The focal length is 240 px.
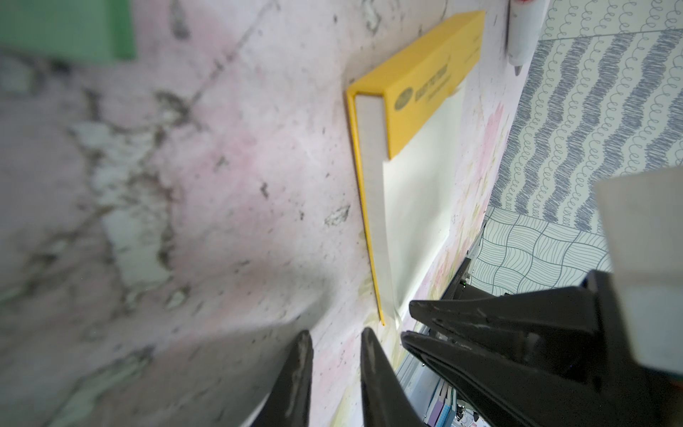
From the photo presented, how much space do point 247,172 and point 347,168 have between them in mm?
39

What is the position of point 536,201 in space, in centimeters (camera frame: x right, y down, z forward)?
(48.4, -1.5, 57.4)

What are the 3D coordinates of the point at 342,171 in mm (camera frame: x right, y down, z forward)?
(2, -12, 85)

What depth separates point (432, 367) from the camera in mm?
131

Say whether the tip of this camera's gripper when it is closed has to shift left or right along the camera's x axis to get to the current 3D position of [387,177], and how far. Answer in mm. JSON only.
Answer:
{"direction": "right", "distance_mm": 19}

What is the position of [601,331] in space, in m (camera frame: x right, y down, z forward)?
(0.105, 0.046, 0.094)

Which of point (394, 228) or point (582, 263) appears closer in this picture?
point (394, 228)

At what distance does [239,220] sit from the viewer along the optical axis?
0.058 meters

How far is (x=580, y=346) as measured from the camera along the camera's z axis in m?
0.101

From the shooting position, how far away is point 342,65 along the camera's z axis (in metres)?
0.070

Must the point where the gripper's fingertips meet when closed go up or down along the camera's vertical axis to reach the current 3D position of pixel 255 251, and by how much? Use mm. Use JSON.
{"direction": "up", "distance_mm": 39}

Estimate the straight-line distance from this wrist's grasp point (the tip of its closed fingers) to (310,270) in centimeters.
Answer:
3.2

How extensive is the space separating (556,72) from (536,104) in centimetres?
6.2

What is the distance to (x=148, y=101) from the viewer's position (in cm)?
3.9

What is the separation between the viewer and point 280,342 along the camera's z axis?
3.32 inches

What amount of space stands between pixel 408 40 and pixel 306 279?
0.312 feet

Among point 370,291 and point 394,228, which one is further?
point 370,291

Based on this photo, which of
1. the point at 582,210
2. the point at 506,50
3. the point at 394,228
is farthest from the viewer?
the point at 582,210

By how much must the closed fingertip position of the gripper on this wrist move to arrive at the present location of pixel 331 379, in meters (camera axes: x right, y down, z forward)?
(-0.003, 0.035, 0.033)

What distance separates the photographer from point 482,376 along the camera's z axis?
0.332 feet

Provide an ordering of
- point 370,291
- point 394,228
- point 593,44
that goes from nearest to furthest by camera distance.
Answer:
point 394,228 → point 370,291 → point 593,44

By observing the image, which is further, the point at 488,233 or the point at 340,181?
the point at 488,233

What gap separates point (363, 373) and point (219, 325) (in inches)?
2.06

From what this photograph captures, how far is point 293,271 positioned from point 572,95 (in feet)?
2.300

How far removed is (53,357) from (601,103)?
0.753 m

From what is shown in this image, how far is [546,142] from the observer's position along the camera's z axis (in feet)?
1.768

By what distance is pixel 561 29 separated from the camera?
19.15 inches
